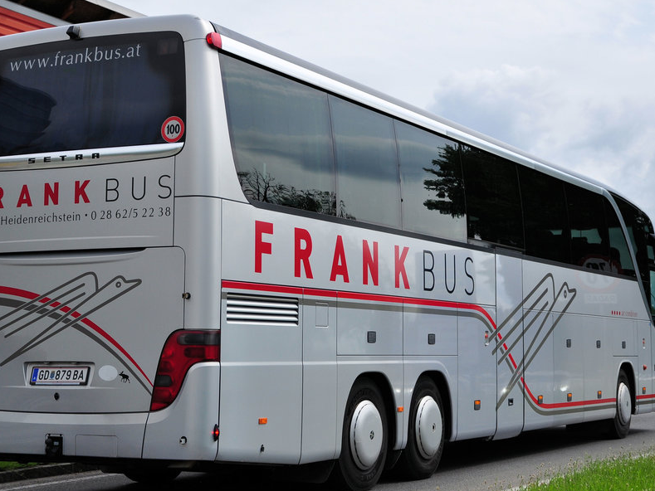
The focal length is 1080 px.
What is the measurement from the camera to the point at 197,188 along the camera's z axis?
829 cm

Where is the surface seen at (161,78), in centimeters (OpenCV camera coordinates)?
(-133, -134, 863)

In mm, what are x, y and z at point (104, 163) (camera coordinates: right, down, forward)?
(-1781, -653, 8624)

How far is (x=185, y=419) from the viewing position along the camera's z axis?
26.6 ft

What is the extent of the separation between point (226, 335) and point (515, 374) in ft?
20.6

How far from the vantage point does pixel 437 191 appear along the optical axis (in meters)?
12.0

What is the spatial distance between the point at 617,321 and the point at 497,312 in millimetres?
4820

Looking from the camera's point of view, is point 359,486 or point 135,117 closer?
point 135,117

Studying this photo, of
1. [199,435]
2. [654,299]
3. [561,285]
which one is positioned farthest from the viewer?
[654,299]

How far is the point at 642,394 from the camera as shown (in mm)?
18474

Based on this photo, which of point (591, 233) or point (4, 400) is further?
point (591, 233)

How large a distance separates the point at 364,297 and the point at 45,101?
137 inches

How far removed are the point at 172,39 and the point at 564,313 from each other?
8531 mm

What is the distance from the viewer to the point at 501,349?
1337cm

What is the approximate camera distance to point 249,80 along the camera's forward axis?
29.8 feet

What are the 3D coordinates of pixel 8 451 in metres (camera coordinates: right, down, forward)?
(-2.54, 1.65, 8.71)

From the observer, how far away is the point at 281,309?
910 cm

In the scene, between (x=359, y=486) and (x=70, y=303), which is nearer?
(x=70, y=303)

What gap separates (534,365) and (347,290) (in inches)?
201

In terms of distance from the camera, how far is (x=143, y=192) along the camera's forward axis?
846cm

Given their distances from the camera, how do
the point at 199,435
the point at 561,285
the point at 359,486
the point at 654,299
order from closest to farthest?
the point at 199,435 < the point at 359,486 < the point at 561,285 < the point at 654,299

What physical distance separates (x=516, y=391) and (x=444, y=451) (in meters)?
2.27

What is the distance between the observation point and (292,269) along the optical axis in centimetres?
924
